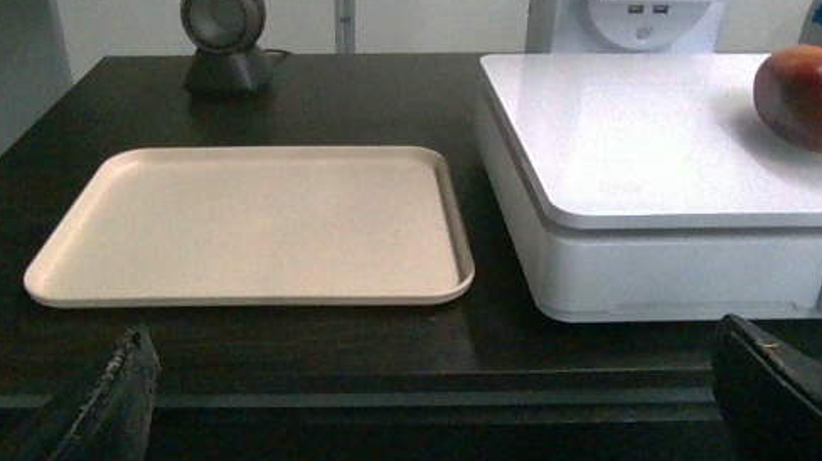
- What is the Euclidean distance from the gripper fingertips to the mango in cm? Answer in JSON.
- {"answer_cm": 40.5}
